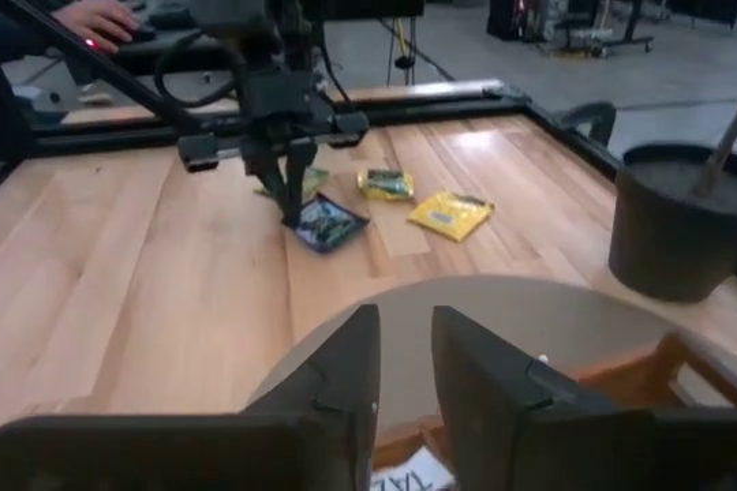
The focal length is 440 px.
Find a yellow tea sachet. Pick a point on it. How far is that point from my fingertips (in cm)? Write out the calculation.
Where the fingertips would meet: pixel (410, 323), depth: about 10.9 cm
Yellow tea sachet: pixel (451, 213), depth: about 46.3 cm
Forward = object depth - fingertip depth = 46.3 - 10.9 = 35.4 cm
Right of the fingertips: about 7.7 cm
Down from the fingertips: about -5.5 cm
Distance = sqrt(forward^2 + right^2 + down^2) = sqrt(35.4^2 + 7.7^2 + (-5.5)^2) = 36.6 cm
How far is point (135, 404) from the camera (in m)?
0.29
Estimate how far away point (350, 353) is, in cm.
7.6
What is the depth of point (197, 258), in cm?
41.6
